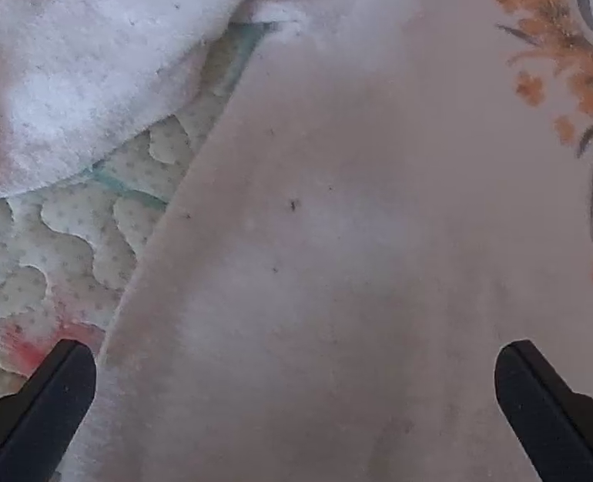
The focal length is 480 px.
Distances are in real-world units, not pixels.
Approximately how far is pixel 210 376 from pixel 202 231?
4.5 centimetres

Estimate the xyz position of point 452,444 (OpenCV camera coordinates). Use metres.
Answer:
(0.053, 0.071, 0.147)

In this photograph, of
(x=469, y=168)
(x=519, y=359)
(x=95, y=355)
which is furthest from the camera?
(x=469, y=168)

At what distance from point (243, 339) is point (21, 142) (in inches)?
3.93

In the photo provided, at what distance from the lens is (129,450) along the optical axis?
0.122m

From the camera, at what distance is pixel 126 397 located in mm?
127

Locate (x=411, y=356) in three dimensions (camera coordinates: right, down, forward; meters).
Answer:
(0.038, 0.039, 0.152)

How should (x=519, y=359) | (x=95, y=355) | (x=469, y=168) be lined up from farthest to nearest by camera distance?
(x=469, y=168)
(x=95, y=355)
(x=519, y=359)

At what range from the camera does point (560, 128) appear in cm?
20.0

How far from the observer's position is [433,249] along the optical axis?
0.166 metres

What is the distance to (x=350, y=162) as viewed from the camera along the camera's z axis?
0.167 m

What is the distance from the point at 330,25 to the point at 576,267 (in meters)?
0.148

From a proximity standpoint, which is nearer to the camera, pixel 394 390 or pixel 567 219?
pixel 394 390

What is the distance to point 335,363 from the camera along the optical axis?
146mm

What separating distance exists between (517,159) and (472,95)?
34mm

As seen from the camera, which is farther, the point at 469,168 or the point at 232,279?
the point at 469,168

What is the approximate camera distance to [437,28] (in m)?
0.197

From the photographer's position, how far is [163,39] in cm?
14.5

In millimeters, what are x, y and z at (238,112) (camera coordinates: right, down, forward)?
(-21, -46, 163)

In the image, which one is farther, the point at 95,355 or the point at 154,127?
the point at 154,127

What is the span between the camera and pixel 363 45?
18.3 cm

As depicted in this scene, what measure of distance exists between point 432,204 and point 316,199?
0.147 ft

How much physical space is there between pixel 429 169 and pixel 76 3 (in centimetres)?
15.6
